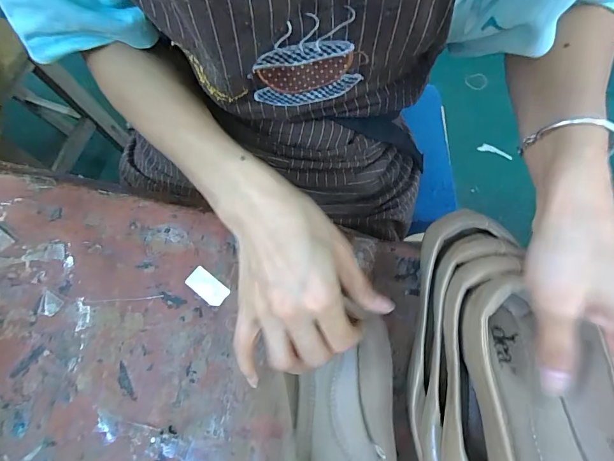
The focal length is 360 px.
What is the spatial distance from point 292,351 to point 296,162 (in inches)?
7.66

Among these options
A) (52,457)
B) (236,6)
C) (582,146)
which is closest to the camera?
(236,6)

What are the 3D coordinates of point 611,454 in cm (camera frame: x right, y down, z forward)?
(17.1, 12.6, 19.9)

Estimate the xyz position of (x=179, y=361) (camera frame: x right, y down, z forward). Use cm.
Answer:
(-11.2, 11.5, 31.2)

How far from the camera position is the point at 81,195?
0.35 metres

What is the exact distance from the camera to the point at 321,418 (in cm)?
28.9

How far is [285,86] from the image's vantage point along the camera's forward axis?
0.27 m

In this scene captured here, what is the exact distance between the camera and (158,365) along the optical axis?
31.1 cm

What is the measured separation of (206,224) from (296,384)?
0.552 ft

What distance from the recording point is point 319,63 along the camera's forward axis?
0.829ft

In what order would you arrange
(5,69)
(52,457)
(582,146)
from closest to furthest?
(582,146) → (52,457) → (5,69)

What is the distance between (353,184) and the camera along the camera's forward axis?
1.253ft

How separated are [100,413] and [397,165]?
0.38 m

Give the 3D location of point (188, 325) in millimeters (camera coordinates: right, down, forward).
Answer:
(-107, 86, 321)

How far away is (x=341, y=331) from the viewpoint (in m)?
0.23

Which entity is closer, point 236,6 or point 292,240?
point 236,6

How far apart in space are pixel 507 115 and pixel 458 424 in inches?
46.51

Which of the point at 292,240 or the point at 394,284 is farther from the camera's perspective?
the point at 394,284

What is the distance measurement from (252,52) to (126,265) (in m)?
0.23

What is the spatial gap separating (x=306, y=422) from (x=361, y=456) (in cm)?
5.0

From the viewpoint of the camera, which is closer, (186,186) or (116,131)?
(186,186)

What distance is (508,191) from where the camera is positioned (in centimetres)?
109.2

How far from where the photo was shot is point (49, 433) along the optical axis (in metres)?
0.30
